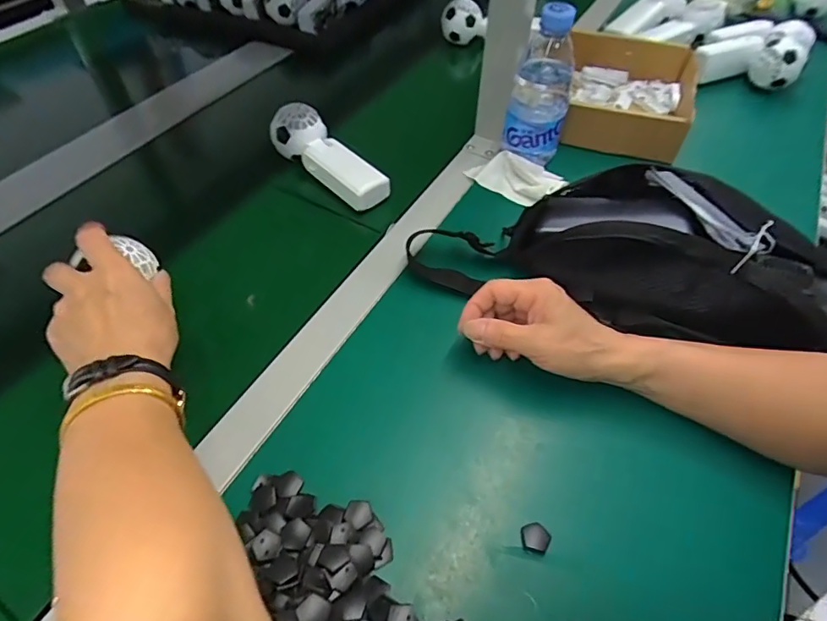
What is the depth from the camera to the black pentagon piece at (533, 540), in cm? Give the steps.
Opposite edges: (535, 522), (536, 554)
Physical size parallel to the image plane ≈ 2.1 cm
Size in the image = √((536 - 535)² + (554 - 522)²) = 32 px
Focal length ≈ 490 px
Depth = focal length · physical size / size in the image = 490 · 2.1 / 32 = 32.2 cm
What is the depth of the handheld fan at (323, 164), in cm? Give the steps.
Opposite edges: (276, 111), (376, 205)
Physical size parallel to the image plane ≈ 15.4 cm
Size in the image = √((376 - 276)² + (205 - 111)²) = 137 px
Depth = focal length · physical size / size in the image = 490 · 15.4 / 137 = 55.1 cm
